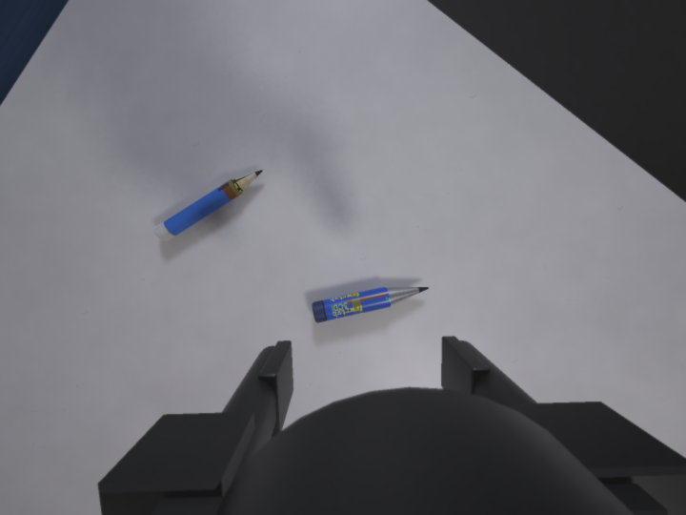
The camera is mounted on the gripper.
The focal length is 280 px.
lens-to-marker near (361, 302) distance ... 20 centimetres
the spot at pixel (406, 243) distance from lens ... 22 centimetres
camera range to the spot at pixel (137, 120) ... 20 centimetres
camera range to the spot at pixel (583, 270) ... 23 centimetres
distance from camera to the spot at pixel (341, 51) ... 21 centimetres
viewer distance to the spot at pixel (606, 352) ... 23 centimetres
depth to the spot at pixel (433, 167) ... 22 centimetres
